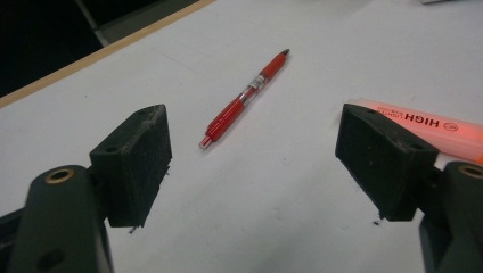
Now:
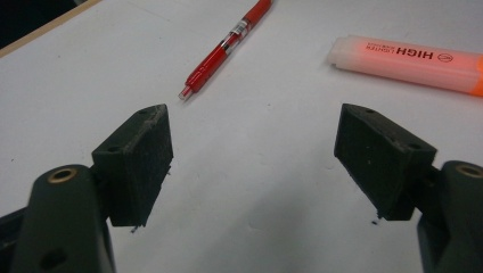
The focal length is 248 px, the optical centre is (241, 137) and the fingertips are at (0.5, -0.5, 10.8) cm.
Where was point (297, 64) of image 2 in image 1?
[311, 120]
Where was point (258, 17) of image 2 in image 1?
[274, 72]
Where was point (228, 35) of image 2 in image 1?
[246, 89]
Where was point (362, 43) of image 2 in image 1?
[373, 107]
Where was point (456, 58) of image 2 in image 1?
[461, 128]
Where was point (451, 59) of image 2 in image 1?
[456, 129]
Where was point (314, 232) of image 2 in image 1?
out of view
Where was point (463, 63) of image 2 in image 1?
[467, 133]
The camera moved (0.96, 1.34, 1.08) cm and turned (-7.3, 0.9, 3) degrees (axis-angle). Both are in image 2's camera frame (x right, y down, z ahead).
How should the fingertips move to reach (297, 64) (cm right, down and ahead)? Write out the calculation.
In image 1: (311, 120)
Lens distortion: small
Corrected for the turn = (311, 120) rotated by (7.3, -0.9, -3) degrees = (306, 84)
Parallax in y = 84 - 64 = 20 px
Pixels from centre = 84 - 137 = -53 px
Depth = (focal length * move down - pixels from centre * move ahead) / parallax = (248 * 1.34 - (-53) * 1.08) / 20 = (332.32 - (-57.24)) / 20 = 389.56 / 20 = 19.5 cm
Right of the camera = (x - centre x) * depth / focal length = (297 - 241) * 19.5 / 248 = 4.4 cm
Down from the camera = (y - centre y) * depth / focal length = (64 - 137) * 19.5 / 248 = -5.7 cm
From the fingertips = (right, down, depth) - fingertips = (4.4, -5.7, 19.5) - (0.5, -0.5, 10.8) = (3.9, -5.2, 8.7) cm
Between the fingers? no
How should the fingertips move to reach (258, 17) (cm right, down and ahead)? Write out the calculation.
In image 1: (274, 72)
Lens distortion: small, but the shift is too small to rely on once the turn is undone
Depth: about 22.5 cm
Right of the camera = (x - centre x) * depth / focal length = (258 - 241) * 22.5 / 248 = 1.5 cm
Down from the camera = (y - centre y) * depth / focal length = (17 - 137) * 22.5 / 248 = -10.9 cm
From the fingertips = (right, down, depth) - fingertips = (1.5, -10.9, 22.5) - (0.5, -0.5, 10.8) = (1.0, -10.4, 11.7) cm
Between the fingers? no
